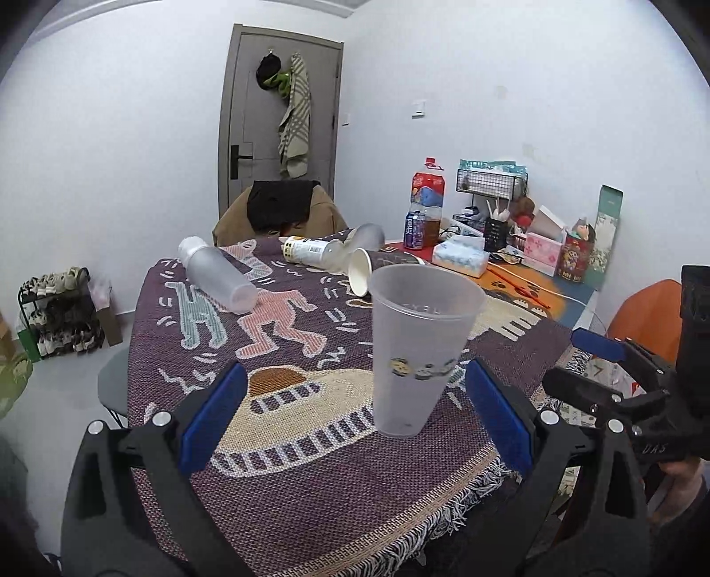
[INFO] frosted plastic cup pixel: x=420, y=346
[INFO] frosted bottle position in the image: x=218, y=275
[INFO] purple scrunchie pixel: No purple scrunchie in view.
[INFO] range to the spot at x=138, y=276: 1441 mm.
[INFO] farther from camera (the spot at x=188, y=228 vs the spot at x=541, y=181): The spot at x=188, y=228.
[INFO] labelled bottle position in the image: x=311, y=252
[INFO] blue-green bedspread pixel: No blue-green bedspread in view.
